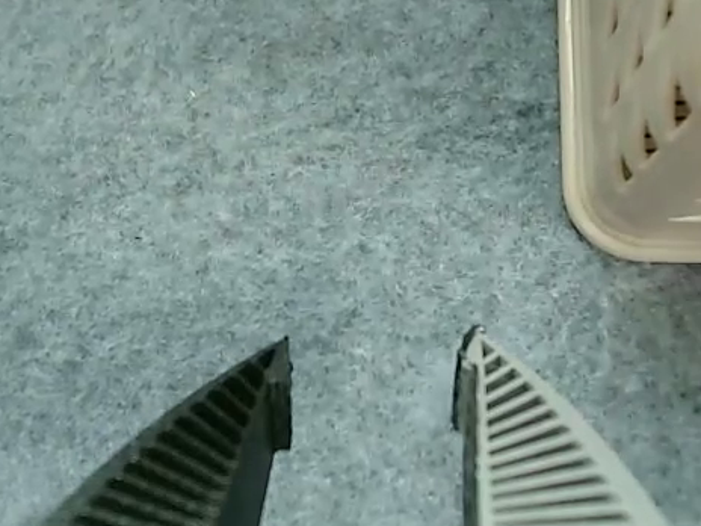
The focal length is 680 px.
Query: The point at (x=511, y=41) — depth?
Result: 0.186 meters.
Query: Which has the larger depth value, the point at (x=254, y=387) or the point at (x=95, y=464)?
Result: The point at (x=95, y=464).
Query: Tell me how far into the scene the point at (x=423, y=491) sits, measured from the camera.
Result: 0.166 meters.
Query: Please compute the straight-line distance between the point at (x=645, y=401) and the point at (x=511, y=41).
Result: 0.098 meters.
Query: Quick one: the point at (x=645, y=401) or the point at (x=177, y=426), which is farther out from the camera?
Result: The point at (x=645, y=401).
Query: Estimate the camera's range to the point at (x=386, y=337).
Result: 0.174 meters.
